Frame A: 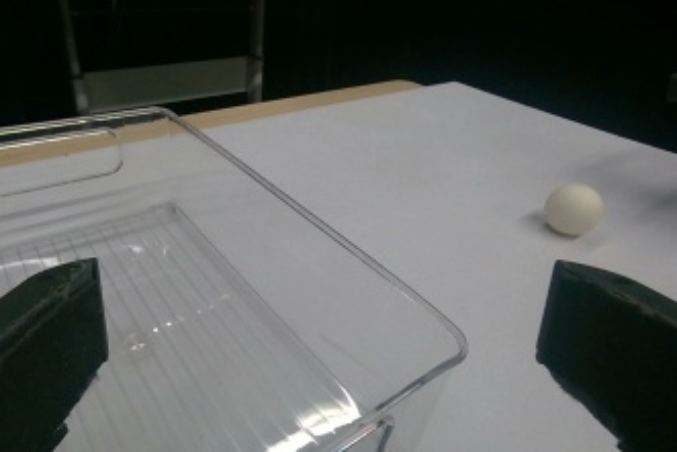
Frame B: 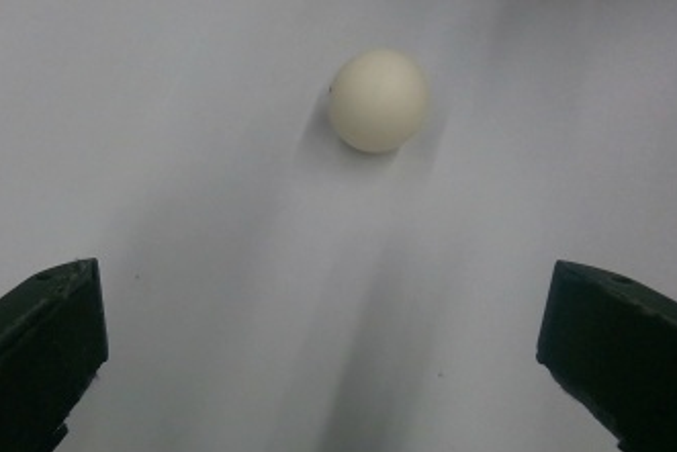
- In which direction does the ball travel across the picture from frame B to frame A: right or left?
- right
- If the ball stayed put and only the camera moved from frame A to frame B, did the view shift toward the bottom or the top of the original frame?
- the bottom
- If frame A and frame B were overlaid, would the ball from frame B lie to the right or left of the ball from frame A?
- left
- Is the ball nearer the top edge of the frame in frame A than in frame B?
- no
